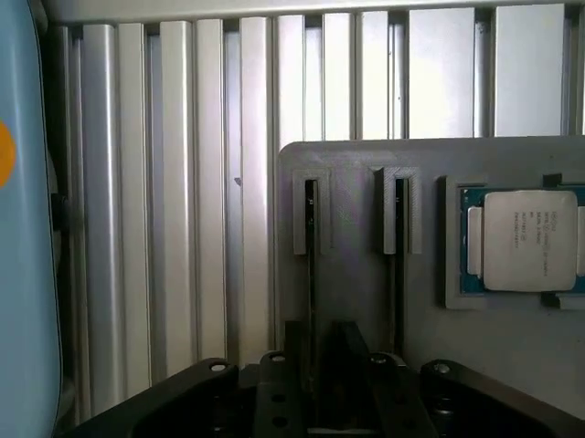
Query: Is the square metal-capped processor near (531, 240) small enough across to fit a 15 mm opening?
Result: No.
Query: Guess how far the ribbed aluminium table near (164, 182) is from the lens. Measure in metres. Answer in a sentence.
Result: In camera coordinates, the ribbed aluminium table near (164, 182) has a depth of 0.182 m.
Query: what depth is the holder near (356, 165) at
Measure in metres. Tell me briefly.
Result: The holder near (356, 165) is at a depth of 0.166 m.
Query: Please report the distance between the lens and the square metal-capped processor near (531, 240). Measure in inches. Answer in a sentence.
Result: The square metal-capped processor near (531, 240) has a depth from the camera of 5.8 in.
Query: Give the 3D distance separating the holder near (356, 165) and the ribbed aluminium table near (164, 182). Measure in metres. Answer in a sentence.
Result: A string stretched from the holder near (356, 165) to the ribbed aluminium table near (164, 182) would measure 0.096 m.
